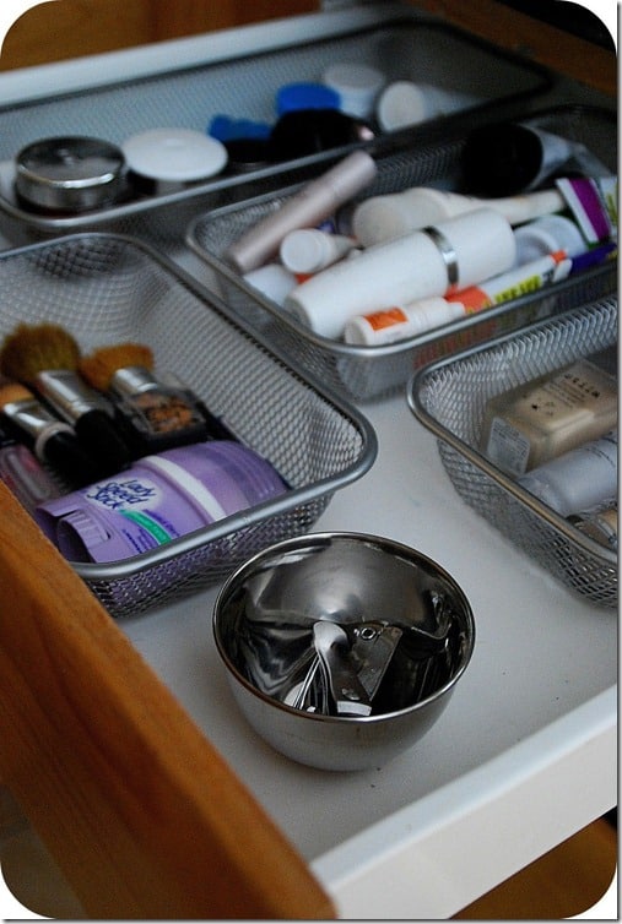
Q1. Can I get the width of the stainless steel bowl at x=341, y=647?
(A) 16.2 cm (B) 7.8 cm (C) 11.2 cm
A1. C

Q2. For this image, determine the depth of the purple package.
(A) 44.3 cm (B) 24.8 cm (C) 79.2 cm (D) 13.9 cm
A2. C

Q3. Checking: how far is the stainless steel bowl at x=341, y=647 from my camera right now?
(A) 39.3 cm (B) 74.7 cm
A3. B

